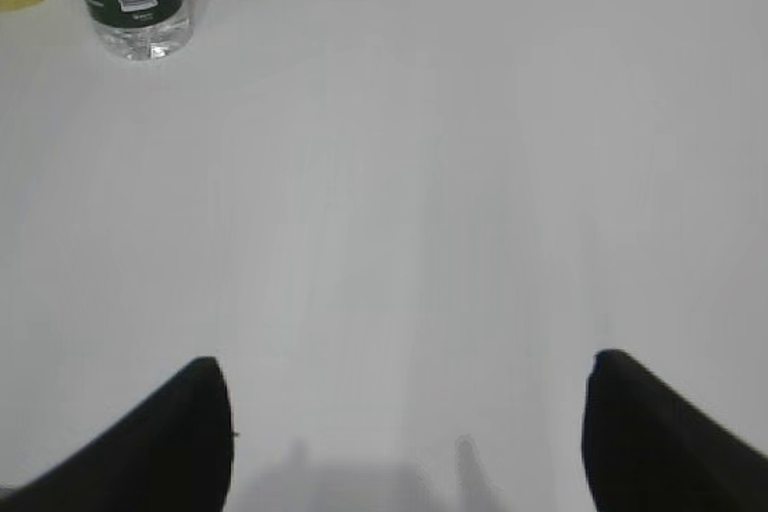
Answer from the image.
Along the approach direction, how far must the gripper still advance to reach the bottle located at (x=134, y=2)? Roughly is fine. 32 cm
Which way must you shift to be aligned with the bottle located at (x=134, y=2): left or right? left
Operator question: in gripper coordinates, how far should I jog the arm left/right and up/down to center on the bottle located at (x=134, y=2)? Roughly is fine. left by 15 cm and up by 5 cm
